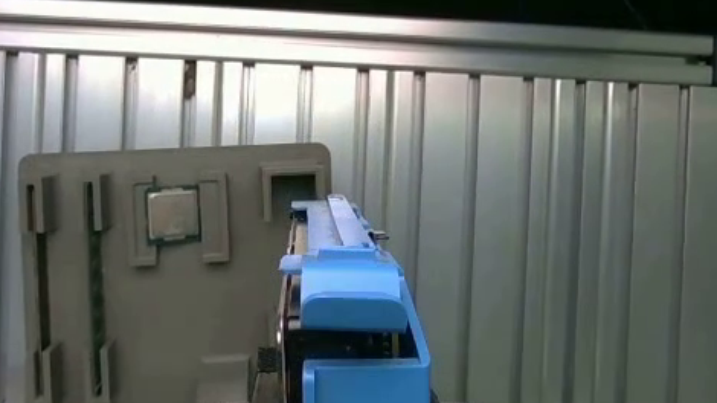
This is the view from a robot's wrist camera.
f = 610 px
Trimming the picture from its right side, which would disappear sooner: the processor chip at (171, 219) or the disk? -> The disk.
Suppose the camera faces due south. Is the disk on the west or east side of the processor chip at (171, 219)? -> West.
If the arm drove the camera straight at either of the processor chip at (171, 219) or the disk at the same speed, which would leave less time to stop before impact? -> The disk.
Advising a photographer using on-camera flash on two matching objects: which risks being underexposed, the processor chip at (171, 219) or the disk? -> The processor chip.
